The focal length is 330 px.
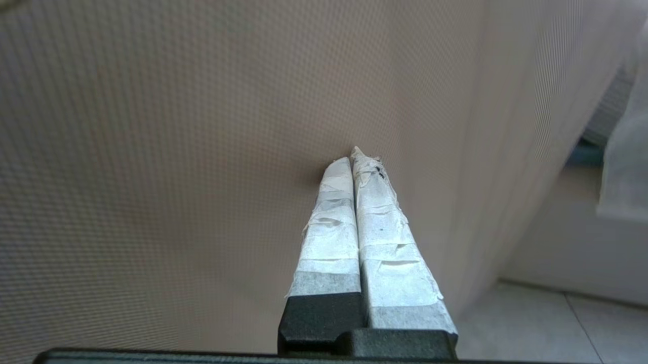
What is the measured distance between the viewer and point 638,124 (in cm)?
41.4

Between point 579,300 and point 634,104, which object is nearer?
point 634,104

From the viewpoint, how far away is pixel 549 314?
0.769m

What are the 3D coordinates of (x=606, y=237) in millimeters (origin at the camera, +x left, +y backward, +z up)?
(-462, -525, -88)

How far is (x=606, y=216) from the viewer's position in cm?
47.8

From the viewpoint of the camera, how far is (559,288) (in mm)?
756

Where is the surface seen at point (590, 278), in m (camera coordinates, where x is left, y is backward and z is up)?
(-0.550, -0.663, -0.198)

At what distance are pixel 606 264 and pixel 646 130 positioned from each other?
298mm

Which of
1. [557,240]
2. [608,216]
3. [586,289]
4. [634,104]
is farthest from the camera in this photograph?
[586,289]

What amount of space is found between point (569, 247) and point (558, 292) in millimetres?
289

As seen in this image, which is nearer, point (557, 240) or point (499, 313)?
point (557, 240)

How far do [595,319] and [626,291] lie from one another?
117 millimetres

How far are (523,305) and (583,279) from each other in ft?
0.529

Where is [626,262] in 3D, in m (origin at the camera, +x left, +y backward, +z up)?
(-0.537, -0.570, -0.140)

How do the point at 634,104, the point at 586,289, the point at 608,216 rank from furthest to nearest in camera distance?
the point at 586,289 → the point at 608,216 → the point at 634,104

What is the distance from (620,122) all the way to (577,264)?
1.107 feet

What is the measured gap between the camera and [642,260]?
1.814 ft

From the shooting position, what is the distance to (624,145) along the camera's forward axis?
1.447 feet

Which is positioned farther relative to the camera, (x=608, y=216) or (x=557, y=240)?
(x=557, y=240)

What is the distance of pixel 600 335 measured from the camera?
728mm

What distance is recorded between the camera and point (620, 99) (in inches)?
15.90

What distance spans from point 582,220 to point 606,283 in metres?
0.276

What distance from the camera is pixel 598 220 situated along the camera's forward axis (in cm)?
49.8
